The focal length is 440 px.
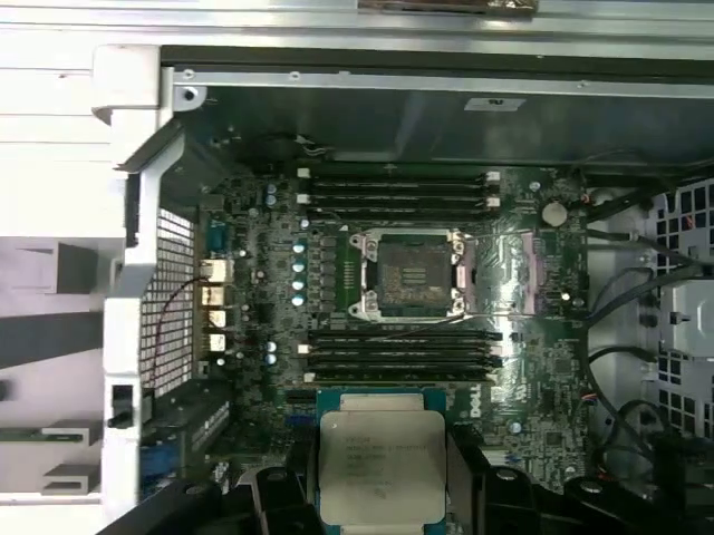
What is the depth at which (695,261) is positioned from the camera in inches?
12.84

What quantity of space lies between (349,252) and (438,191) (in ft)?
0.287

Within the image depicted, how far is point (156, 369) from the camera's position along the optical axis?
9.35 inches

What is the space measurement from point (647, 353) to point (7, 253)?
0.537 meters

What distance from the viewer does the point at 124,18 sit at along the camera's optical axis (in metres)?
0.377

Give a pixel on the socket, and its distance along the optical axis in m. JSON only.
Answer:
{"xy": [406, 275], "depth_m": 0.353}

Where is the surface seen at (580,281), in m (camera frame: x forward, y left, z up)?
(0.359, -0.183, -0.007)

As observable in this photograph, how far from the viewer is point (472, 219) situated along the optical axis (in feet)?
1.167

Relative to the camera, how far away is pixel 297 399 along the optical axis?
343 mm

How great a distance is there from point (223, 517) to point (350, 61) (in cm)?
19.2

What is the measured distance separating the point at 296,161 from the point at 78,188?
18.8 cm

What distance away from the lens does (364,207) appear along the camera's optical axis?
0.356 meters

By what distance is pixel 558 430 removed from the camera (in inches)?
13.91

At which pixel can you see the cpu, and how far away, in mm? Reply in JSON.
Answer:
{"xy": [379, 475], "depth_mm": 145}

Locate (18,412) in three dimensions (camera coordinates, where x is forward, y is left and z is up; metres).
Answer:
(0.354, 0.275, -0.114)

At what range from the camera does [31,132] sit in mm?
371

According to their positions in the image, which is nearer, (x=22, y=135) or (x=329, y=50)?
(x=329, y=50)

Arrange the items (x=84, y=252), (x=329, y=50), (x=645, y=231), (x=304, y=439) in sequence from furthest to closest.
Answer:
1. (x=645, y=231)
2. (x=84, y=252)
3. (x=329, y=50)
4. (x=304, y=439)

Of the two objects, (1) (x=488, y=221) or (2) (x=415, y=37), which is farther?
(2) (x=415, y=37)
